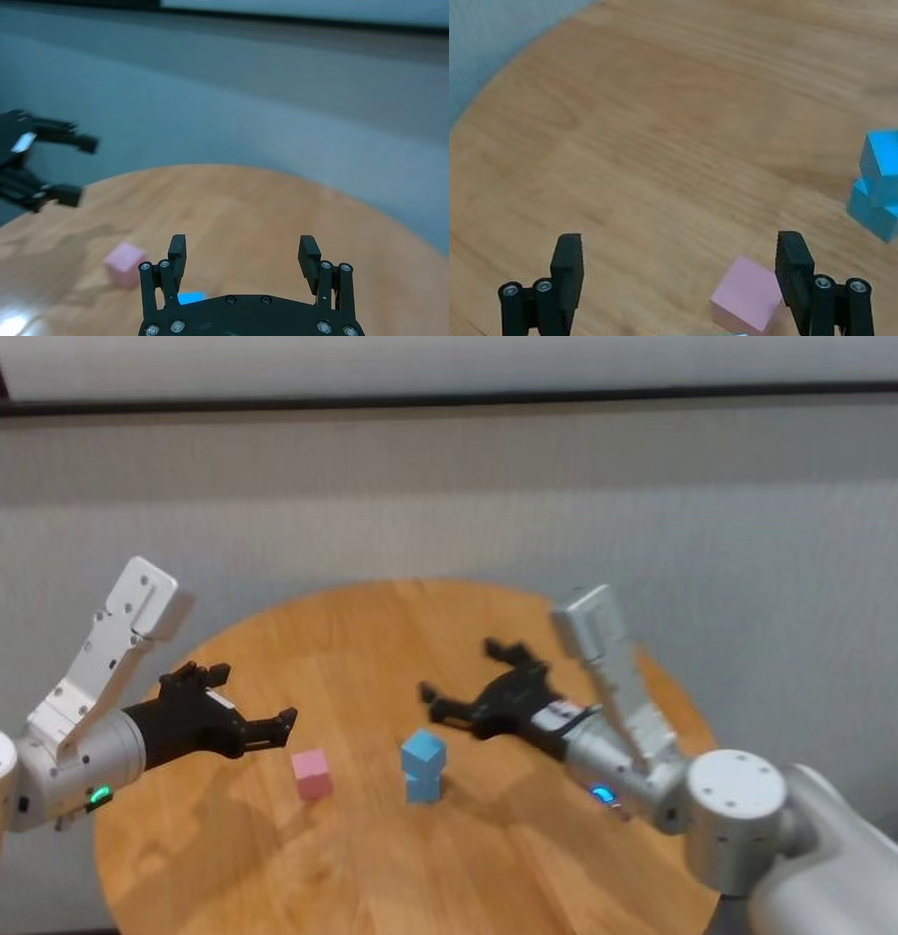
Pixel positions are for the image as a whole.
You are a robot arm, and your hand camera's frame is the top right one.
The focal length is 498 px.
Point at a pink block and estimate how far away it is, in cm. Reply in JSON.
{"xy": [746, 296], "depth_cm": 25.2}
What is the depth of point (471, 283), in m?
0.314
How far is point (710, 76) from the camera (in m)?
0.409
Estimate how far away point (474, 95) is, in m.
0.475
